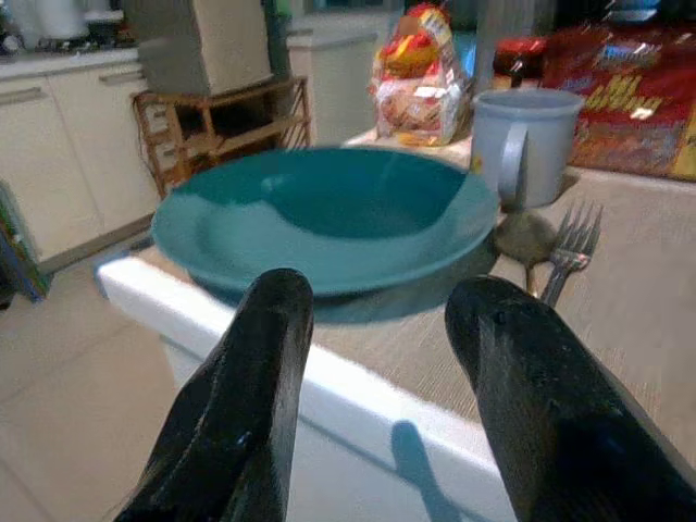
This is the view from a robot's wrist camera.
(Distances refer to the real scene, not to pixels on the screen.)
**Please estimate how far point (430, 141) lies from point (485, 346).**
My estimate is 44.5 cm.

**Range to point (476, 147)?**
Depth: 35.8 cm.

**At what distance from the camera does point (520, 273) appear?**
Point (520, 273) sits about 27.3 cm away.

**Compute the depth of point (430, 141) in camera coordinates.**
Approximately 49.8 cm.

